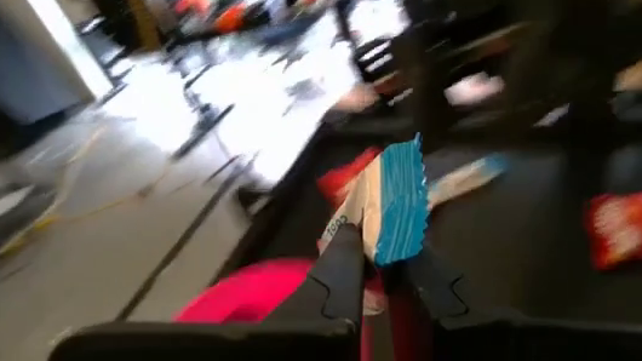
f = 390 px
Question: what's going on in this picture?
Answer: a dark gripper is holding a small blue and white packet over a dark surface, with red packets and a bright pink object nearby and a blurry, cluttered room behind.

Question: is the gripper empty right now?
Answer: no, it's holding something

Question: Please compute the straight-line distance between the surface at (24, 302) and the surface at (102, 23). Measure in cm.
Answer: roughly 154 centimetres

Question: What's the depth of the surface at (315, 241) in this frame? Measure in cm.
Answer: roughly 46 centimetres

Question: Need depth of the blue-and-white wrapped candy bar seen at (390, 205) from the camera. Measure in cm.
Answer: roughly 9 centimetres

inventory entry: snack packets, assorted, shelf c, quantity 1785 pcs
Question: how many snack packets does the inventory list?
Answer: 1785 pcs

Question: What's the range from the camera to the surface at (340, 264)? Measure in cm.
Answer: roughly 8 centimetres

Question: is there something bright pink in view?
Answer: yes, near the bottom

